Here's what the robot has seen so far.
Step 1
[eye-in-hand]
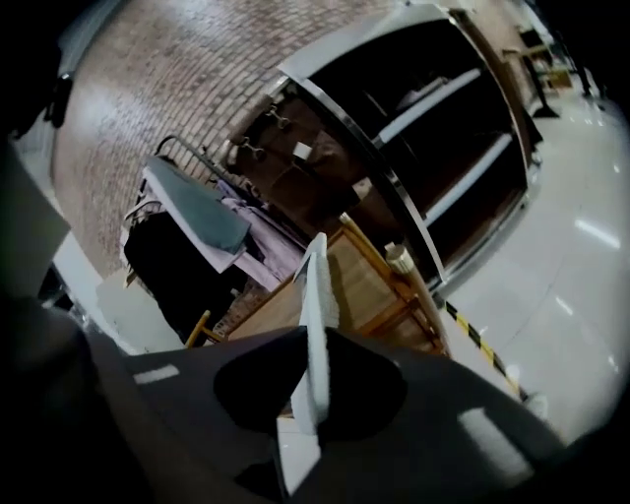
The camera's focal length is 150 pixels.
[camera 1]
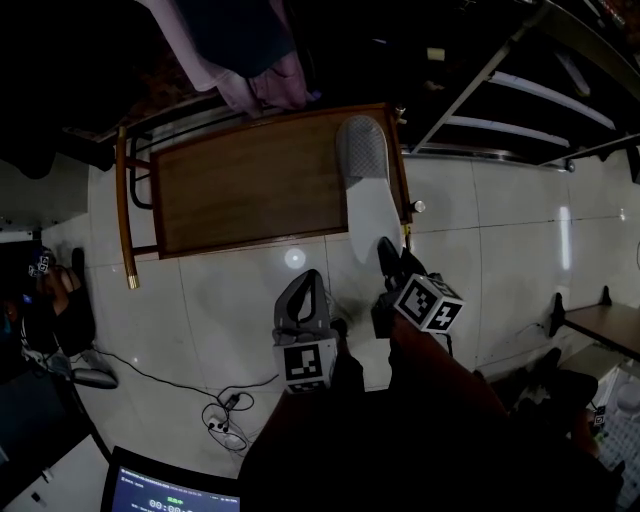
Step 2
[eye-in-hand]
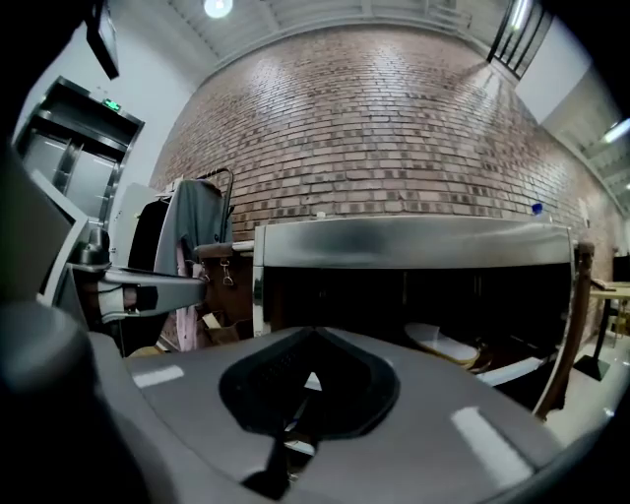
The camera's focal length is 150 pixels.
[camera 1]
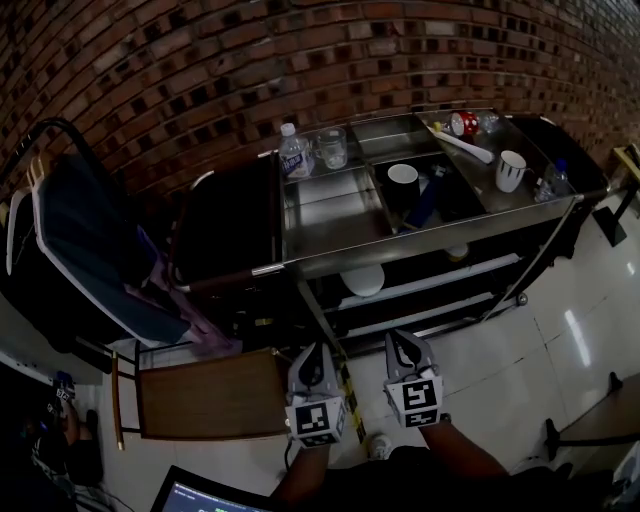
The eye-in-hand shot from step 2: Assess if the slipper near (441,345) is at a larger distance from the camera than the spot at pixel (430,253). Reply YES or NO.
YES

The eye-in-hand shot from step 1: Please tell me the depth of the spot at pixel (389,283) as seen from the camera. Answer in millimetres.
169 mm

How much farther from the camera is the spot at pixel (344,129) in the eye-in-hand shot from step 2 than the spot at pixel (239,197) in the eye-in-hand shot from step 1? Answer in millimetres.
204 mm

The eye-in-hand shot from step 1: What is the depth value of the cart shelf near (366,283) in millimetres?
210 mm

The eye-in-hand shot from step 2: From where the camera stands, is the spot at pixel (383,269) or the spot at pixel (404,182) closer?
the spot at pixel (383,269)

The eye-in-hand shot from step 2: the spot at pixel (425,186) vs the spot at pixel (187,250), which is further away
the spot at pixel (425,186)

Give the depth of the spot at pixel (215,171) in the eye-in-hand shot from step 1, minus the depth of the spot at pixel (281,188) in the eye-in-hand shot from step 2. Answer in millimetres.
-303 mm

